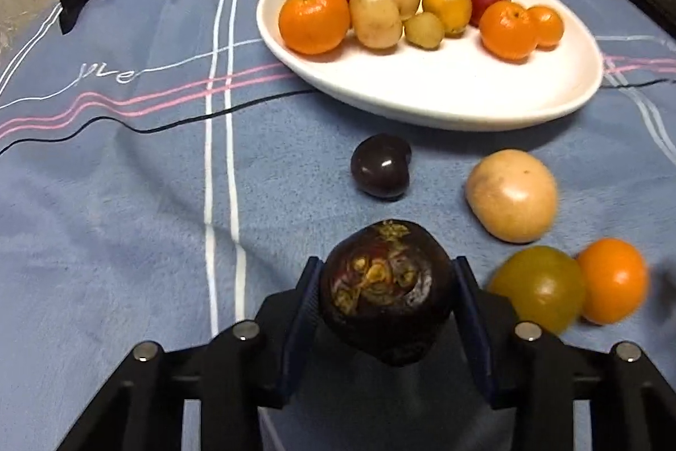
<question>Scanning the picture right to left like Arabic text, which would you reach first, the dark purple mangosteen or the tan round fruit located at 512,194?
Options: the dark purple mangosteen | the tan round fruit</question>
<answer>the tan round fruit</answer>
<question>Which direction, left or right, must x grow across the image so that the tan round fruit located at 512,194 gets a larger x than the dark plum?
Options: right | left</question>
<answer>right</answer>
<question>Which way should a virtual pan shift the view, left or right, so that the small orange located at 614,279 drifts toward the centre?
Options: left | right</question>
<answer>right</answer>
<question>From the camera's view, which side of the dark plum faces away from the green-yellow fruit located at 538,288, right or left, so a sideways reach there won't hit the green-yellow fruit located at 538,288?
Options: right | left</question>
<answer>left</answer>
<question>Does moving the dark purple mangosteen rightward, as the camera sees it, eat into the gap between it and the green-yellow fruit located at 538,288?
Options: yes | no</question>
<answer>yes</answer>
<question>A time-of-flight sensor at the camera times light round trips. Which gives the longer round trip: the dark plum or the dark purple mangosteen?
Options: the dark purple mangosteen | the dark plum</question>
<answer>the dark plum</answer>
